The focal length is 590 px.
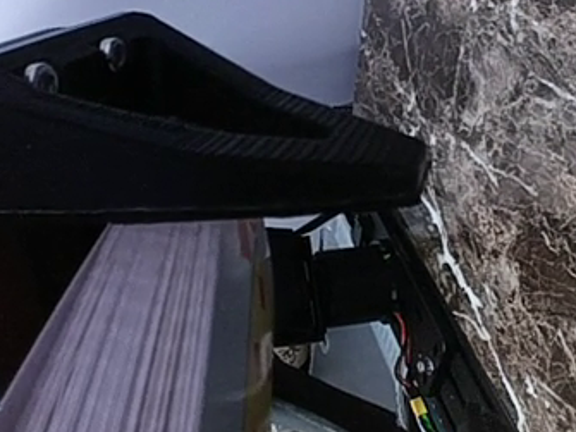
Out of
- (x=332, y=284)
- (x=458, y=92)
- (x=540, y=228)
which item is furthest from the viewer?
(x=332, y=284)

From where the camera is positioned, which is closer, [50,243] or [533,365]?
[50,243]

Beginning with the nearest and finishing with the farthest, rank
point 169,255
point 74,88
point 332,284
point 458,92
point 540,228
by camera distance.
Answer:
point 169,255 → point 74,88 → point 540,228 → point 458,92 → point 332,284

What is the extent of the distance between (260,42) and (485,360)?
0.351 meters

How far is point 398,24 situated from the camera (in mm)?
424

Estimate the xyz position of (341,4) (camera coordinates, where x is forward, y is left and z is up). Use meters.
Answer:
(0.525, -0.050, 0.197)

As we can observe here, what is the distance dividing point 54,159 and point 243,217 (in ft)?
0.098

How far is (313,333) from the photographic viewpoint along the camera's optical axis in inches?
17.30

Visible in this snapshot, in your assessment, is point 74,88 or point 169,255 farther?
point 74,88

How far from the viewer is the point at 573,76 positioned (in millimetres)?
237

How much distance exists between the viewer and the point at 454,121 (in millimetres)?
356

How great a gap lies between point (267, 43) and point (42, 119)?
480mm

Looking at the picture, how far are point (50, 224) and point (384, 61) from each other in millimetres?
410

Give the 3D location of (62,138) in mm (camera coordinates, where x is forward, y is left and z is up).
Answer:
(83, 34, 11)

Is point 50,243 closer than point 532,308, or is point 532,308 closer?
point 50,243

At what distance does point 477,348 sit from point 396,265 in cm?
11.0

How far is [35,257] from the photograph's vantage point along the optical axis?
0.096m

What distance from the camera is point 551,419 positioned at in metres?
0.276

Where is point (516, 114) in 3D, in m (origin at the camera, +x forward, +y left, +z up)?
(0.287, -0.119, 0.051)

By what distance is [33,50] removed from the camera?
9.6 centimetres

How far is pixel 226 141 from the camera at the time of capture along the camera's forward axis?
85 millimetres

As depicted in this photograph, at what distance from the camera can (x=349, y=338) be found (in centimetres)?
59.7

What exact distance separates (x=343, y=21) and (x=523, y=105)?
29.5cm
